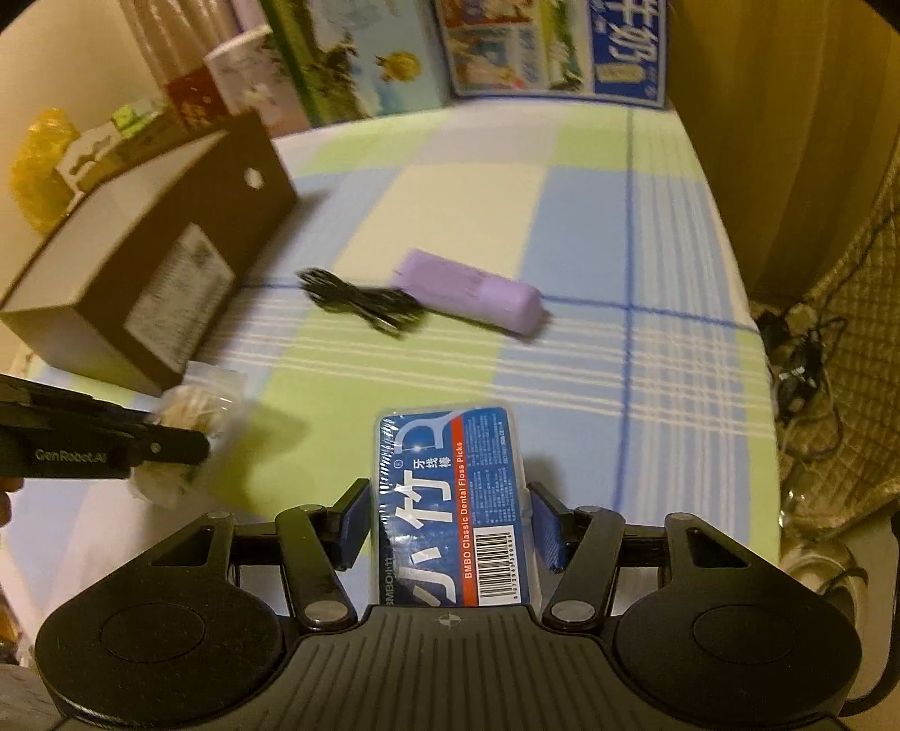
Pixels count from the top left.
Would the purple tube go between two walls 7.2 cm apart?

yes

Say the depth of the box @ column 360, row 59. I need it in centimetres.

Its depth is about 40.4 cm.

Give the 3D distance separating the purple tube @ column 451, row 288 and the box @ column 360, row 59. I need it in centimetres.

roughly 40.4 cm

